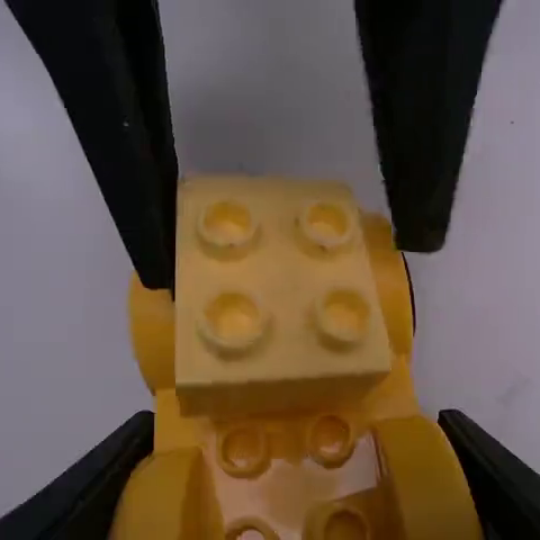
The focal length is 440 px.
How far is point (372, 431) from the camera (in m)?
0.074
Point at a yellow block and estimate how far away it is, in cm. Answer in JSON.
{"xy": [282, 331], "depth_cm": 6.3}
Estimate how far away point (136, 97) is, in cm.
6.2
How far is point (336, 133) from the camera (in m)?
0.151
